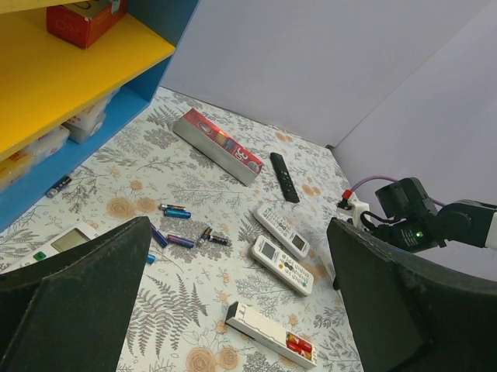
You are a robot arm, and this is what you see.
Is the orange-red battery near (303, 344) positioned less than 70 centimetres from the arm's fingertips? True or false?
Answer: True
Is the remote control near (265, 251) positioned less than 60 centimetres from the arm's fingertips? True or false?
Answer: True
